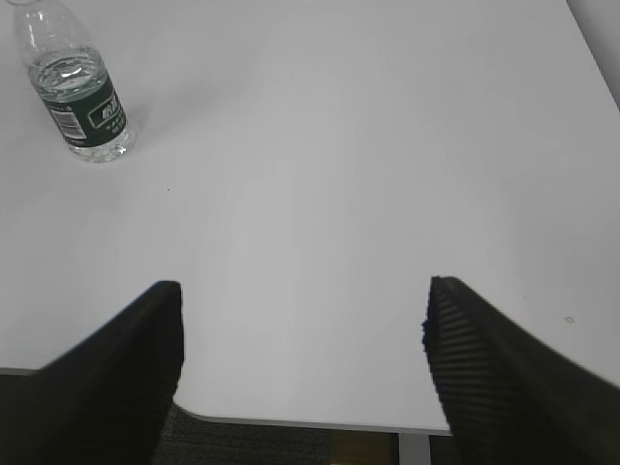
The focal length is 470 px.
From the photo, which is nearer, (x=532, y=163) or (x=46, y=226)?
(x=46, y=226)

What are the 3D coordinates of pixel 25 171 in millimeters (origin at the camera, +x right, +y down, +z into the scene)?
(-264, -40, 442)

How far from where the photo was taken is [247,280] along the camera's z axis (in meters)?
0.381

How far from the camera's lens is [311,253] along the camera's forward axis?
1.303ft

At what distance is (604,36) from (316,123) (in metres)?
0.388

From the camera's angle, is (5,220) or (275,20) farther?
(275,20)

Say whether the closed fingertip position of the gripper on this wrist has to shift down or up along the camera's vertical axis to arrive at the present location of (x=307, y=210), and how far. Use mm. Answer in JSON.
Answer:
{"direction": "up", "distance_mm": 29}

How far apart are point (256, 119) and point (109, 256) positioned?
0.197m

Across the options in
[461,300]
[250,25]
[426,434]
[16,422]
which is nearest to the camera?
[16,422]

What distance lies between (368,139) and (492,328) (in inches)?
15.64

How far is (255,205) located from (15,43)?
0.373 m

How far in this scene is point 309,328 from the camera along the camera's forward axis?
1.174ft

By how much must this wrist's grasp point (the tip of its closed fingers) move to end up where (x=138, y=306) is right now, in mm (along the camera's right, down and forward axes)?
(-36, -6, -20)

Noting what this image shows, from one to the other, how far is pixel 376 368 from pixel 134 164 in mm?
287

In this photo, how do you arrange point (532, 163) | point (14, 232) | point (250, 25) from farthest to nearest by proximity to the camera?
point (250, 25), point (532, 163), point (14, 232)

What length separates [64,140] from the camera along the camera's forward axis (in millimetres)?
467

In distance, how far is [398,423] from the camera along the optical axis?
1.053ft

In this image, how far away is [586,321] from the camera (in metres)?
0.366

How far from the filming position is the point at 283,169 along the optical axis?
0.451 meters

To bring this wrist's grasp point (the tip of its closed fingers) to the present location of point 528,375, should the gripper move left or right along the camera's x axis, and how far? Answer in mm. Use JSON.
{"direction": "right", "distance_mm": 36}

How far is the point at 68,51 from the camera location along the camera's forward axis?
0.371 m

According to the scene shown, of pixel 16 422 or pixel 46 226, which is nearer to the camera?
pixel 16 422

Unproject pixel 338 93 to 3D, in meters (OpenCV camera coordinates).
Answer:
(0.028, -0.132, 0.516)

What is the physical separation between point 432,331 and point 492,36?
560 mm

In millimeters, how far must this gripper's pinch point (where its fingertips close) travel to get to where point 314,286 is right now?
260

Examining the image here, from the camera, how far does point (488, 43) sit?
0.574 meters

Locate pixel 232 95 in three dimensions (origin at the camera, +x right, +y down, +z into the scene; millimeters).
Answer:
(-85, -128, 511)
